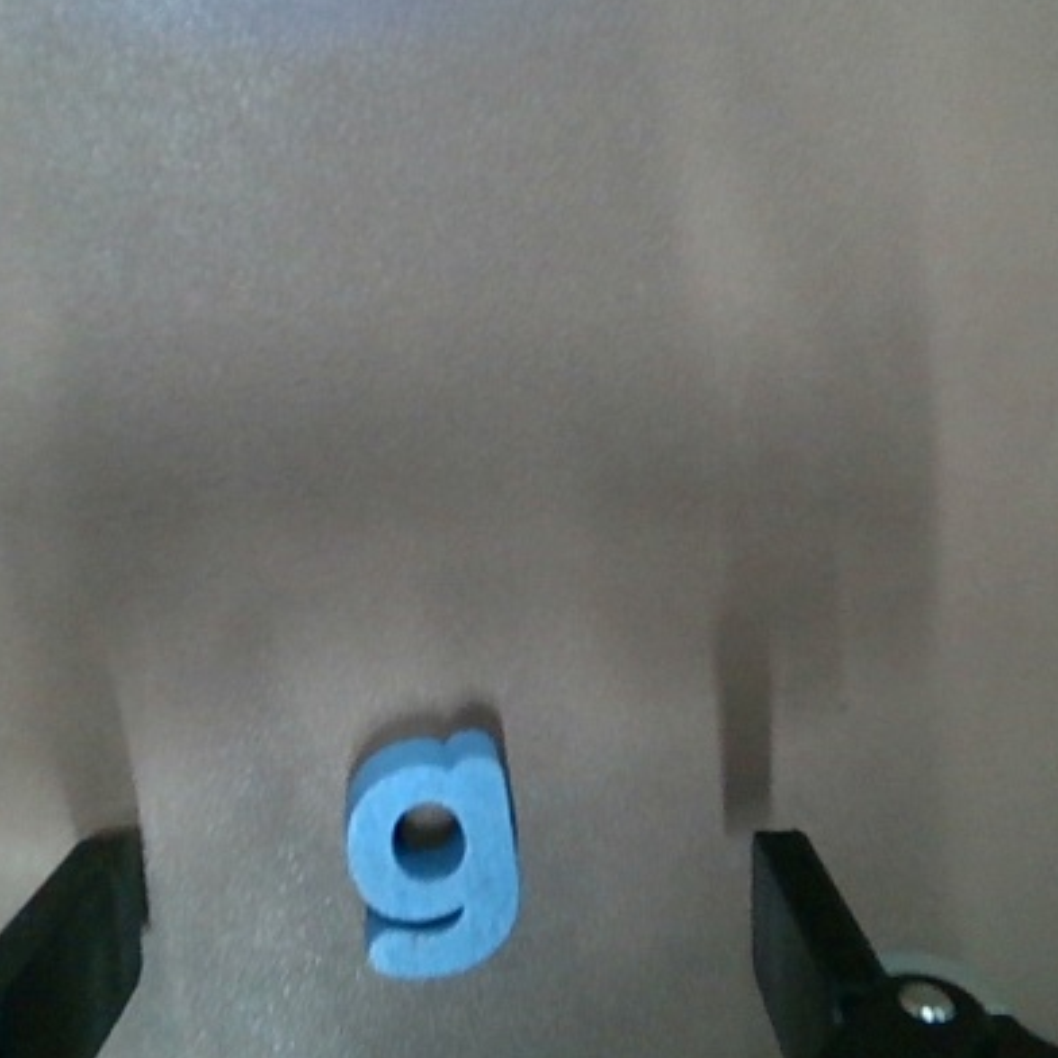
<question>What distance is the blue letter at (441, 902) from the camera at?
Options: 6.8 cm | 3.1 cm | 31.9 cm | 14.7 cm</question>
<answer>14.7 cm</answer>
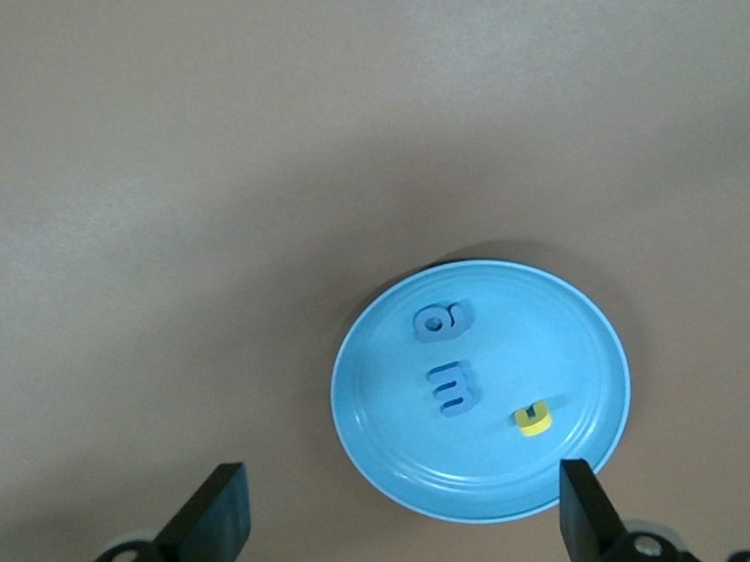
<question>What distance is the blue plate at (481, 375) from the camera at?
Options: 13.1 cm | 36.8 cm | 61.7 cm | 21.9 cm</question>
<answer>36.8 cm</answer>
